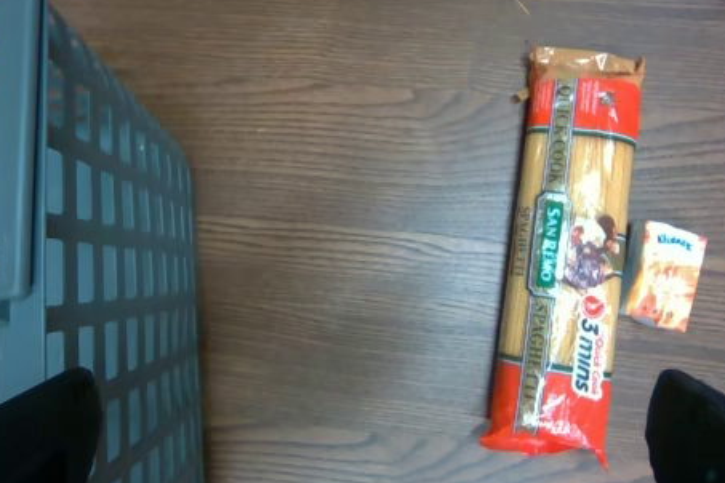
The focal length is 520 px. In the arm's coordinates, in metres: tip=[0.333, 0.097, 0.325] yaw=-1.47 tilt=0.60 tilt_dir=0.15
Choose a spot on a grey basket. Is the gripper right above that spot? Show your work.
Grey basket: at (24, 250)
Spot straight below the gripper: (379, 313)
Error right in the image ≈ -0.112 m
Error up in the image ≈ 0.030 m
Image right, in the arm's axes = (cos(yaw), sin(yaw)) = (cos(-1.47), sin(-1.47)) = (0.101, -0.995)
Image up, in the arm's axes = (-sin(yaw), cos(yaw)) = (0.995, 0.101)
Move = error right * image right + error up * image up = -0.112 * (0.101, -0.995) + 0.030 * (0.995, 0.101) = (0.019, 0.114) m
New position = tip + move = (0.333, 0.097) + (0.019, 0.114) = (0.352, 0.211) m
Length of the move = sqrt(0.019^2 + 0.114^2) = 0.116 m
Lined up (within 0.02 m)? 0.116 >= 0.02, so no
